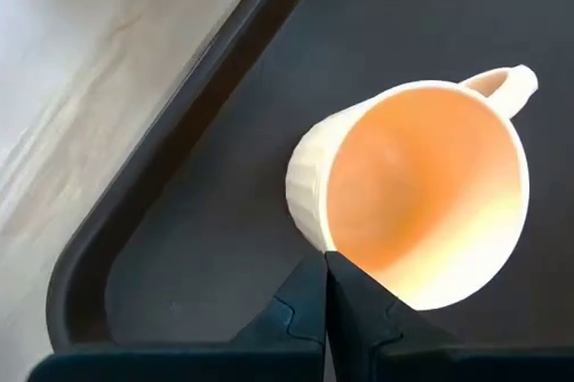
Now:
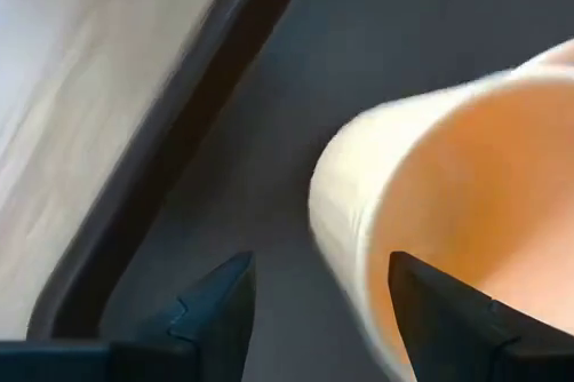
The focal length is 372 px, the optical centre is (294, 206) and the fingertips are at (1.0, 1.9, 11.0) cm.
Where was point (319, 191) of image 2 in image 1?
[291, 177]
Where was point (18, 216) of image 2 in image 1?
[45, 189]
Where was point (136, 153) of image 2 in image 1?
[153, 138]
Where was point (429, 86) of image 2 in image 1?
[372, 93]
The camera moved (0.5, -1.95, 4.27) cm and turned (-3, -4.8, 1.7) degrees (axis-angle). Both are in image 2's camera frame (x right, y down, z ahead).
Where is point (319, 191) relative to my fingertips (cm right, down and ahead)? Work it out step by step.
Same point in image 1: (291, 177)
Lens distortion: small
With the camera's turn undone = (291, 177) rotated by (3, 4.8, -1.7) degrees = (321, 157)
Parallax in y = 157 - 191 = -34 px
Pixels from centre = 157 - 206 = -49 px
Depth = (focal length * move down - pixels from centre * move ahead) / parallax = (372 * (-1.95) - (-49) * 4.27) / (-34) = (-725.4 - (-209.23)) / (-34) = -516.17 / (-34) = 15.2 cm
Right of the camera = (x - centre x) * depth / focal length = (319 - 294) * 15.2 / 372 = 1.0 cm
Down from the camera = (y - centre y) * depth / focal length = (191 - 206) * 15.2 / 372 = -0.6 cm
Offset = (right, down, depth) - fingertips = (1.0, -0.6, 15.2) - (1.0, 1.9, 11.0) = (0.0, -2.5, 4.2) cm
If I closed now, would that point be between the fingertips? no
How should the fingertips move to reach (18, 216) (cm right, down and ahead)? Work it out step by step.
Same point in image 1: (45, 189)
Lens distortion: small
With the camera's turn undone = (45, 189) rotated by (3, 4.8, -1.7) degrees = (86, 177)
Parallax in x = 86 - 18 = 68 px
Pixels from centre = 86 - 294 = -208 px
Depth = (focal length * move right - pixels from centre * move ahead) / parallax = (372 * 0.5 - (-208) * 4.27) / 68 = (186 - (-888.16)) / 68 = 1074.16 / 68 = 15.8 cm
Right of the camera ~ -11.9 cm
Down from the camera ~ 0.4 cm
Offset = (right, down, depth) - fingertips = (-11.9, 0.4, 15.8) - (1.0, 1.9, 11.0) = (-12.9, -1.5, 4.8) cm
If I closed now, would that point be between the fingertips? no
